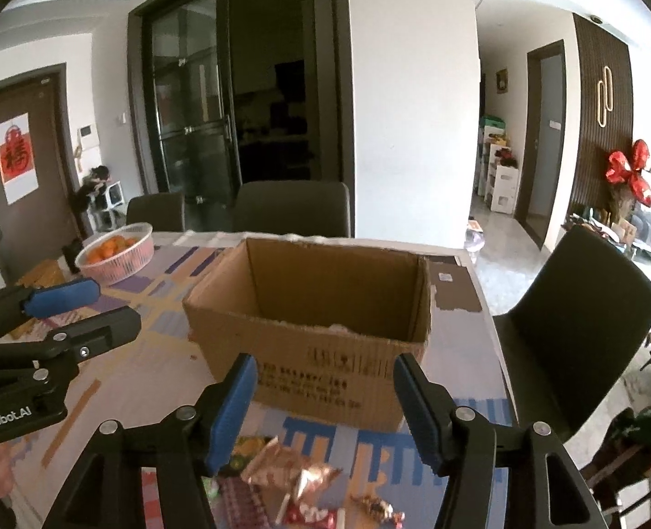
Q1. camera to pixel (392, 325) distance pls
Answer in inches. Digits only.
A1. 14.6

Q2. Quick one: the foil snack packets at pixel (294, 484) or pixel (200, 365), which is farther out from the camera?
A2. pixel (200, 365)

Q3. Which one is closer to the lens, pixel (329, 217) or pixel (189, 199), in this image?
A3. pixel (329, 217)

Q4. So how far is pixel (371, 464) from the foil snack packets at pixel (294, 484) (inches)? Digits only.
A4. 3.6

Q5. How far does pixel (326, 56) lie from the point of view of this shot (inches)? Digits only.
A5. 47.8

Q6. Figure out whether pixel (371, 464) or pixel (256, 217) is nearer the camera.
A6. pixel (371, 464)

